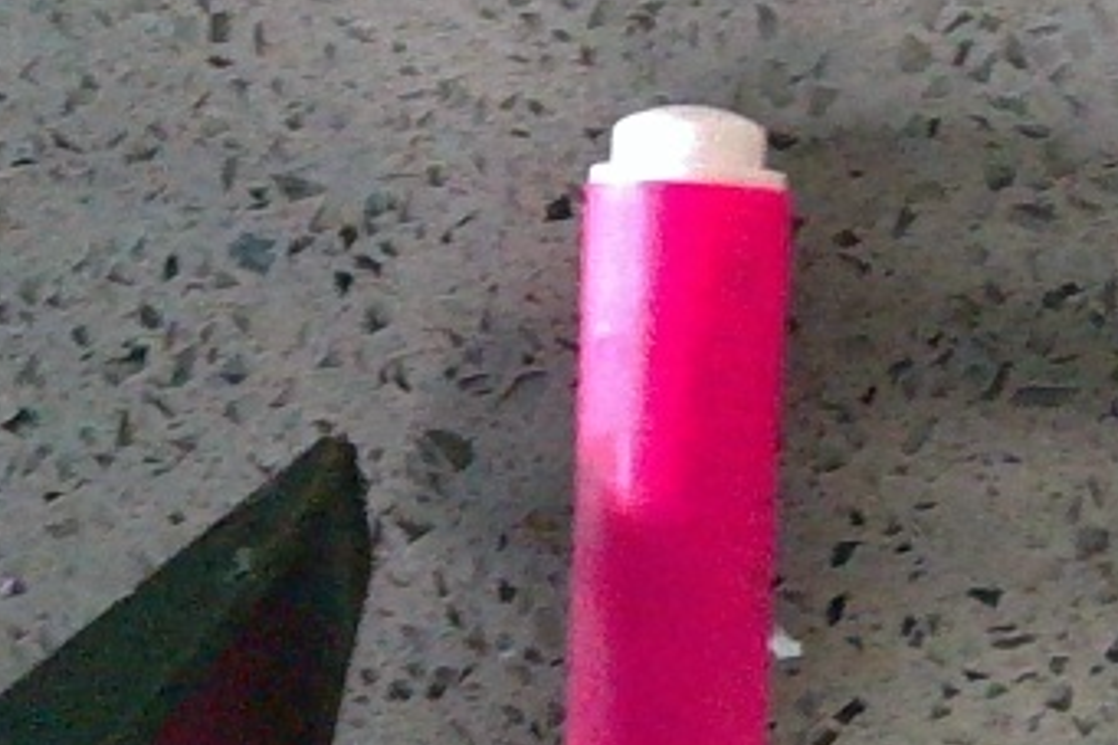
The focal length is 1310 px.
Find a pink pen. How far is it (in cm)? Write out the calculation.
Pixel: (673, 536)
Edge pixels: (576, 533), (776, 540)
Apparent size = sqrt((776 - 576)^2 + (540 - 533)^2) = 200 px
Real size: about 1.5 cm
Depth = focal length * real size / apparent size = 1310 * 1.5 / 200 = 9.8 cm
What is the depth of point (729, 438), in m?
0.096
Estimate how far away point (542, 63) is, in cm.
11.0
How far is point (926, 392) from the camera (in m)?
0.105
